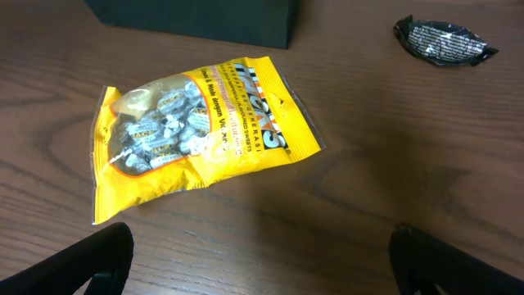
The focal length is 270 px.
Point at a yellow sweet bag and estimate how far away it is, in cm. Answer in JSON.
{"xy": [196, 130], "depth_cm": 18.9}
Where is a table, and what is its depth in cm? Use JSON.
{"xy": [369, 188], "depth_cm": 20.1}
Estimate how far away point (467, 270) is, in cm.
6.4
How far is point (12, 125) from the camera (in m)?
0.241
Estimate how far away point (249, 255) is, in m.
0.189
